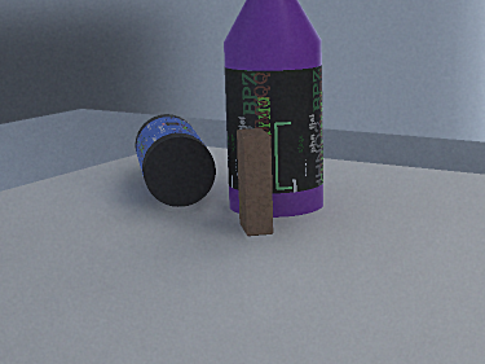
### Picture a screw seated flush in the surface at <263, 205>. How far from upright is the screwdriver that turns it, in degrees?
90

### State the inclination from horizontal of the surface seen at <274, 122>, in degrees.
90

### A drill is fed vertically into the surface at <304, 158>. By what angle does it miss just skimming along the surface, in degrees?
0

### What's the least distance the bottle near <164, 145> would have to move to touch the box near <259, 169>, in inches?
2

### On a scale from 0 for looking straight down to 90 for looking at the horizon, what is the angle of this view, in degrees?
77

